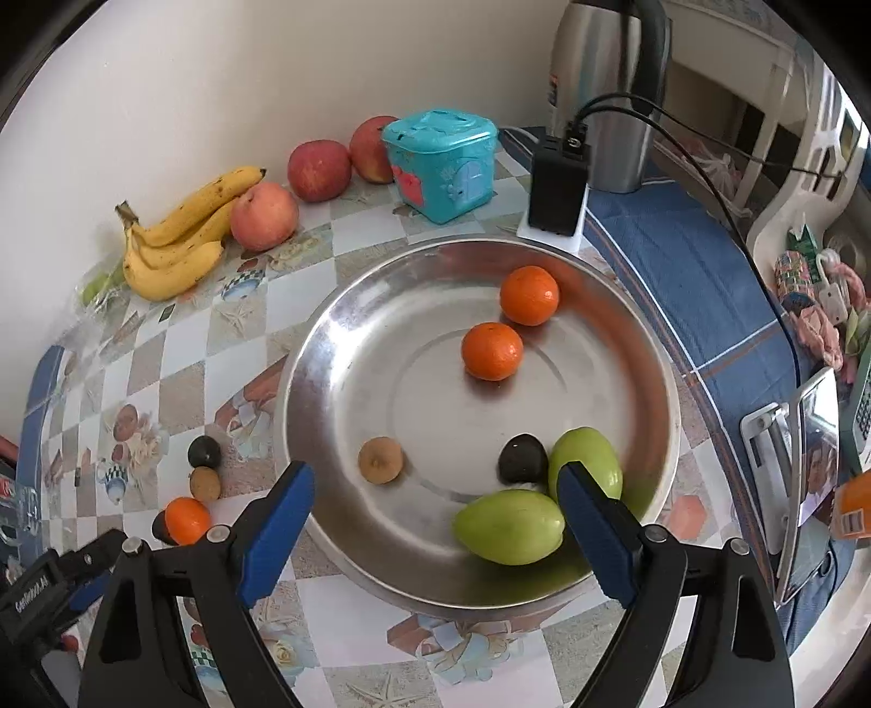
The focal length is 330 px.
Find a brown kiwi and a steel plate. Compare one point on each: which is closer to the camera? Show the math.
Brown kiwi: pixel (380, 461), depth ≈ 17.3 cm
Steel plate: pixel (348, 326), depth ≈ 22.0 cm
Comparison: 17.3 < 22.0
Answer: brown kiwi
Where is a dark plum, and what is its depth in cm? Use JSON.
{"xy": [522, 459], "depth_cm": 16.6}
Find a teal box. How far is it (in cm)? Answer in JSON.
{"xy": [441, 163], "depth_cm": 22.0}
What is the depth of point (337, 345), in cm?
21.8
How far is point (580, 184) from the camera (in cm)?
17.4
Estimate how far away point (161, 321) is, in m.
0.276
